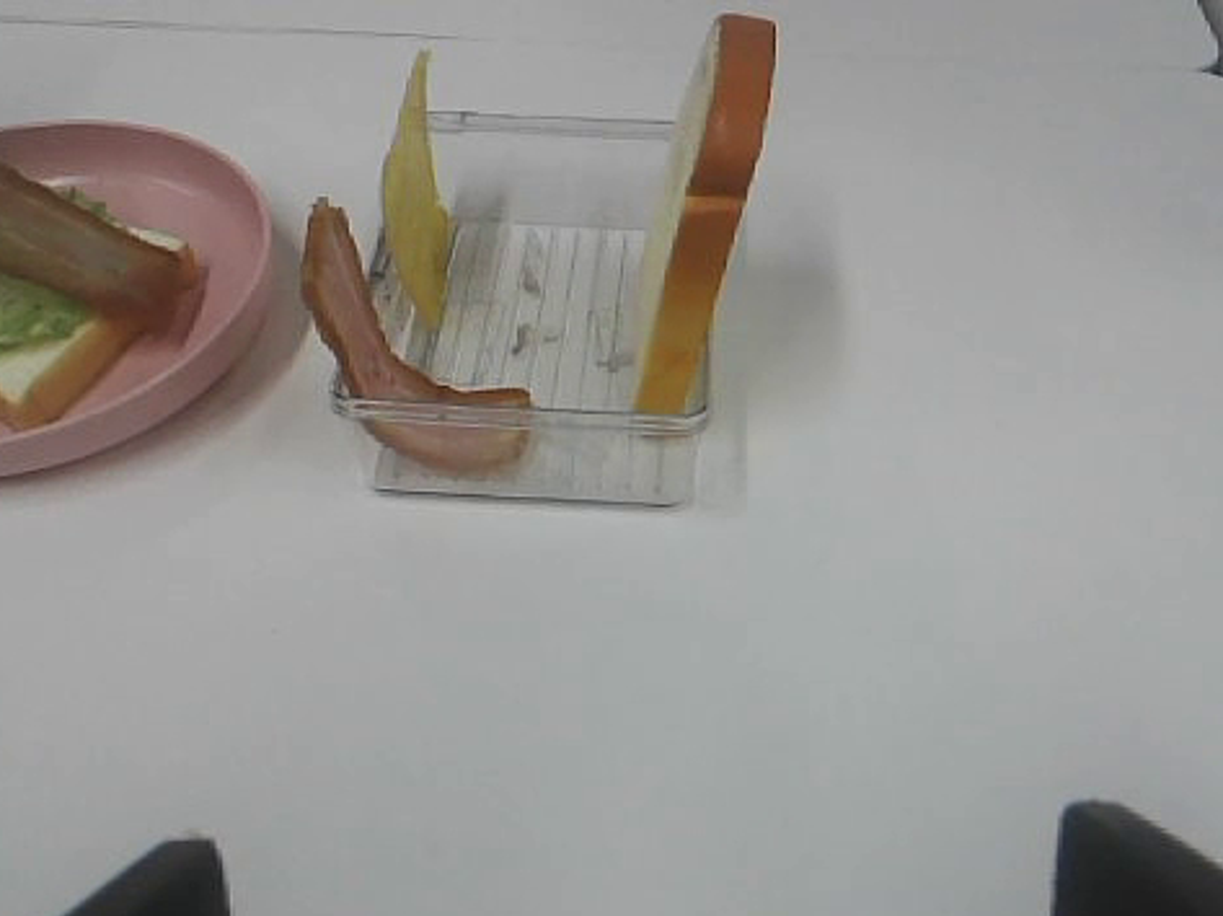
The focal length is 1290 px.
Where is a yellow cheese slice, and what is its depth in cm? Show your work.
Position in the image: (412, 213)
Opposite edges: (416, 55), (416, 311)
Span in pixels = 311 − 55 = 256 px
Physical span ≈ 10.3 cm
Distance from the camera = focal length × physical span ÷ span in pixels = 1290 × 10.3 ÷ 256 = 51.9 cm
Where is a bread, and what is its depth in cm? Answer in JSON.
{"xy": [730, 91], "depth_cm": 42.5}
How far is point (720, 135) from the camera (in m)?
0.42
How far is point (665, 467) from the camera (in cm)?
47.0
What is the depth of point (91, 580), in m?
0.46
